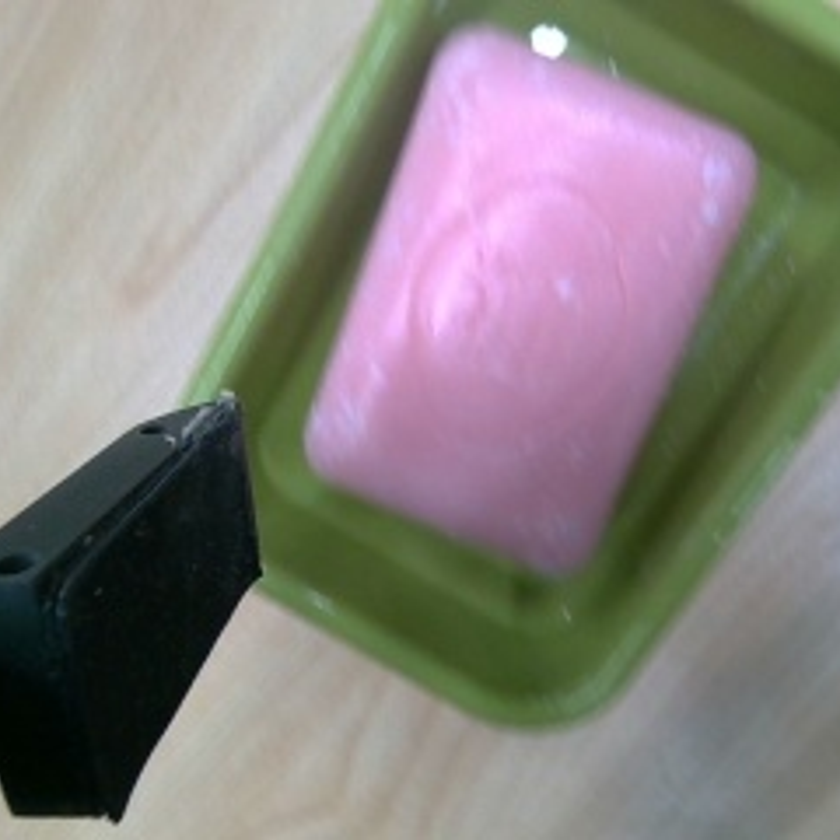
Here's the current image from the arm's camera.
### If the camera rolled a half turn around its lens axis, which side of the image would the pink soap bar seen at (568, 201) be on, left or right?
Left

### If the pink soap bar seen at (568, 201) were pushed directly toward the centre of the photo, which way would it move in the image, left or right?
Left

